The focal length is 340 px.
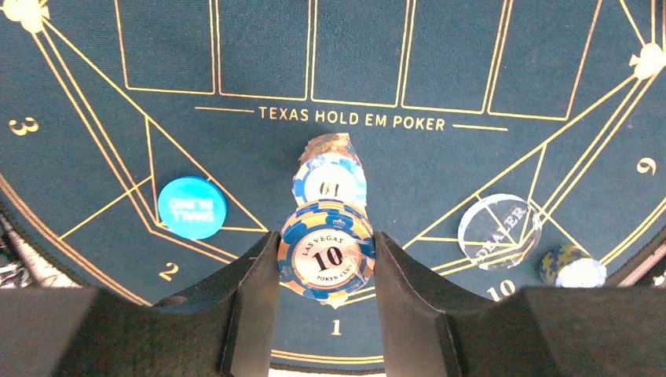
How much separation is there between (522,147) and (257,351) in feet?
0.798

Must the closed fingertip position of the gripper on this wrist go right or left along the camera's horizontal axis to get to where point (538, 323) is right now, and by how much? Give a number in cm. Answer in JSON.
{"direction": "right", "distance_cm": 2.2}

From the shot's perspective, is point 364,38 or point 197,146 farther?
point 197,146

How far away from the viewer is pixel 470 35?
22.3 cm

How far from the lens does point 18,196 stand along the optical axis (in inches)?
9.89

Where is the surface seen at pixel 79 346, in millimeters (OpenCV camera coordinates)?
(-23, 14, 30)

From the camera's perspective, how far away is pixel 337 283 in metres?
0.137

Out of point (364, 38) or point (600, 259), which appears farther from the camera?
point (600, 259)

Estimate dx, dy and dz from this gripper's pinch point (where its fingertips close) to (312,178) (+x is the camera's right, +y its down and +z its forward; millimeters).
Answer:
(-10, -26, 35)

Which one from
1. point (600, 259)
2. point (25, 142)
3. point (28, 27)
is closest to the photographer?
point (28, 27)

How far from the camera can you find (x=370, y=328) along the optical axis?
30.3cm

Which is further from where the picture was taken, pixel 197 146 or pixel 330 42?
pixel 197 146

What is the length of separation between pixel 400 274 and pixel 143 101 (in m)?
0.221

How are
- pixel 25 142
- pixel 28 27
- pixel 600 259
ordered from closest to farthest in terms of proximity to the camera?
pixel 28 27
pixel 25 142
pixel 600 259

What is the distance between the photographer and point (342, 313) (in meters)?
0.297

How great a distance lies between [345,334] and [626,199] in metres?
0.258

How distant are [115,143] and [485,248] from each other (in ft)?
0.962

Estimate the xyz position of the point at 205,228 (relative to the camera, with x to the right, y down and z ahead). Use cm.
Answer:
(-9.9, 2.8, 25.9)

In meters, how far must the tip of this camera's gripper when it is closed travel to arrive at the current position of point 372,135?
0.116

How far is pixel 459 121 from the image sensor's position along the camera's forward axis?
0.796 feet

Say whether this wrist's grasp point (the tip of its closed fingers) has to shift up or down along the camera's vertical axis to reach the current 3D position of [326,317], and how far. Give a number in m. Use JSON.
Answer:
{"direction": "down", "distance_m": 0.092}

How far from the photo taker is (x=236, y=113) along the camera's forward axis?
0.775 ft

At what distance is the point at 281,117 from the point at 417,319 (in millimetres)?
196

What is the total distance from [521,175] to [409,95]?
0.356 ft

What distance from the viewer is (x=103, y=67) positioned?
0.224 meters

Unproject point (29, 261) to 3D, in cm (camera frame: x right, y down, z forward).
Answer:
(-25.2, 5.7, 27.6)

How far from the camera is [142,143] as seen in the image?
0.241 m
